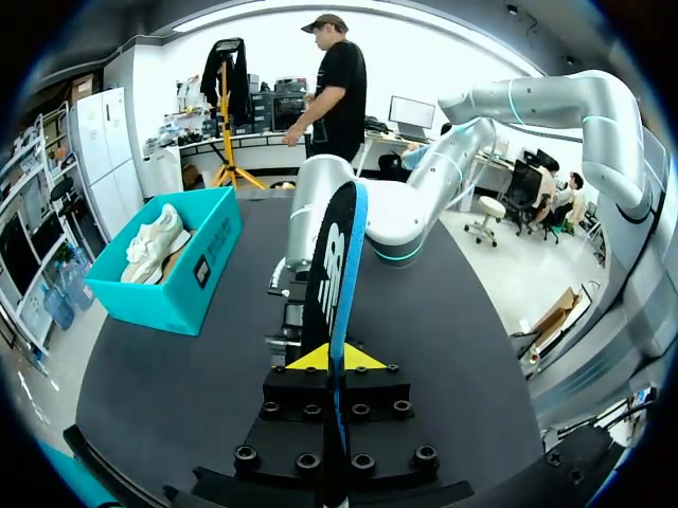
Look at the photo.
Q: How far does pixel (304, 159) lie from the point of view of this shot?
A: 281.3 centimetres
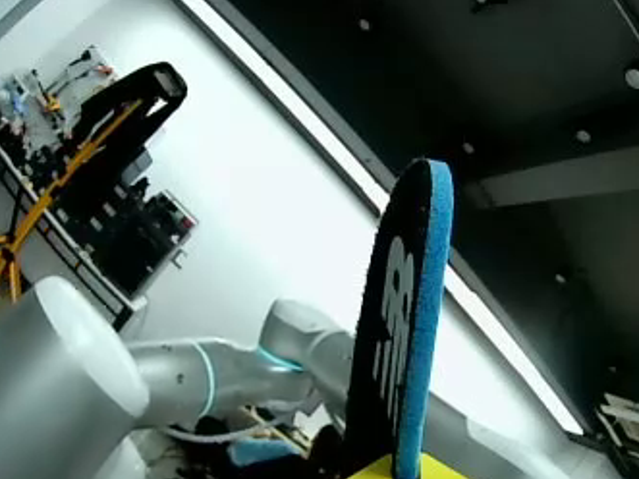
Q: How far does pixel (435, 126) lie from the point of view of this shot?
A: 321.3 centimetres
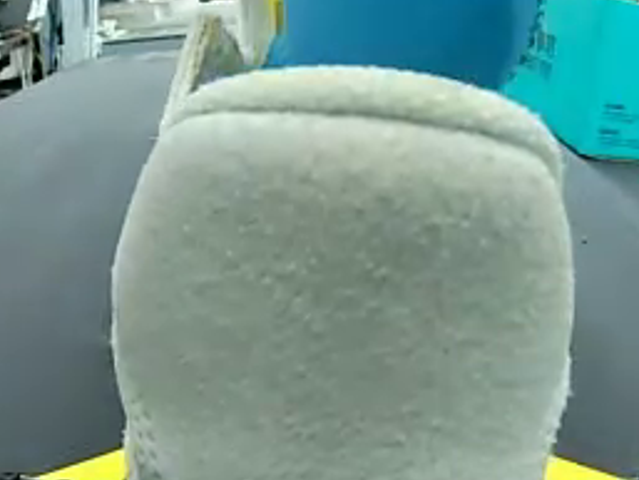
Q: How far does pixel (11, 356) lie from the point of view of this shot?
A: 17.9 centimetres
